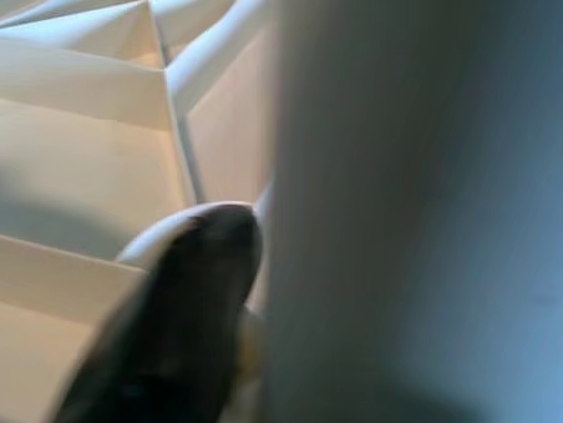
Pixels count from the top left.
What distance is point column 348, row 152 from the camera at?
0.061m

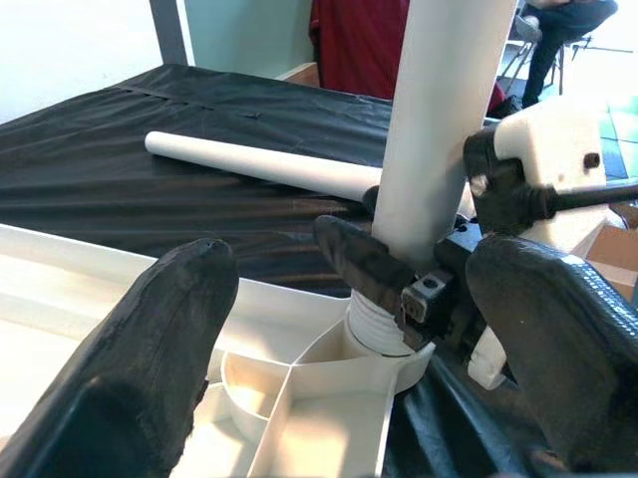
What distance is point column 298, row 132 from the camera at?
0.547m

